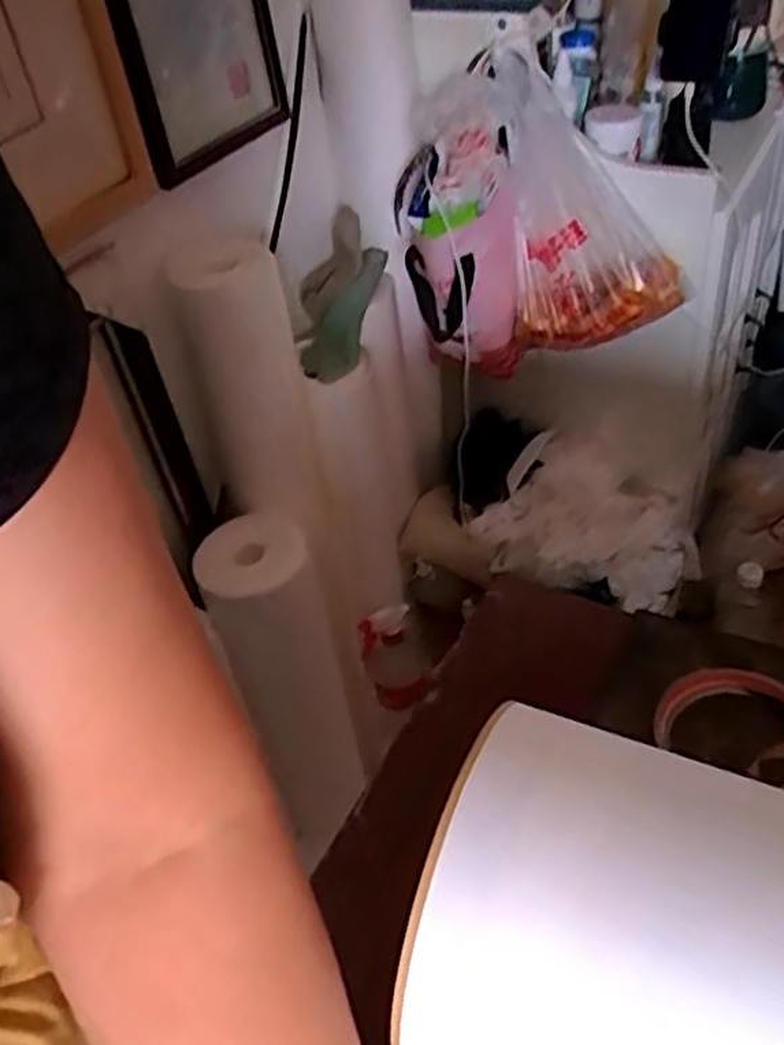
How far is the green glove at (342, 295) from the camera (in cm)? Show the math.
Edges: (358, 215), (311, 379)
Actual size ≈ 22.2 cm
Size in pixels = √((358 - 311)² + (379 - 215)²) = 171 px
Focal length ≈ 890 px
Distance from the camera = focal length × actual size / size in pixels = 890 × 22.2 / 171 = 115.5 cm
